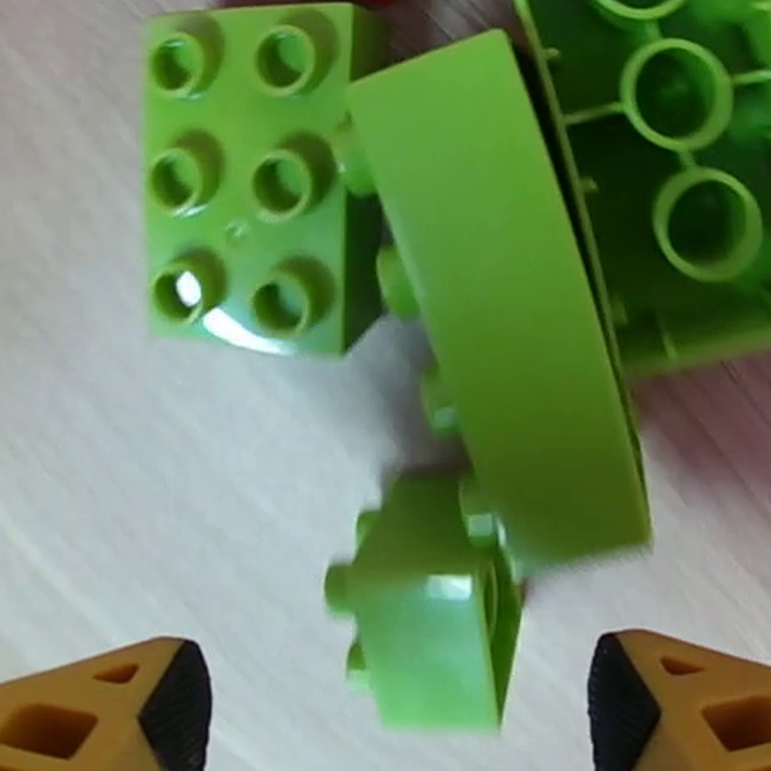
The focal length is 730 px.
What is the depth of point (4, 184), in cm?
13.0
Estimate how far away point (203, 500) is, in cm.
13.7
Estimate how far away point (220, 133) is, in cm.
9.4
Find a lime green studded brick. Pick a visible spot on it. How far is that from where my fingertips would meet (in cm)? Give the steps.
Where the fingertips would meet: at (402, 675), depth ≈ 9.0 cm
Lime green studded brick: at (263, 248), depth ≈ 9.7 cm
Forward = object depth - fingertip depth = 9.7 - 9.0 = 0.7 cm
Right of the fingertips ≈ -1.9 cm
Down from the fingertips ≈ -5.8 cm
Total distance = sqrt(forward^2 + right^2 + down^2) = sqrt(0.7^2 + (-1.9)^2 + (-5.8)^2) = 6.1 cm
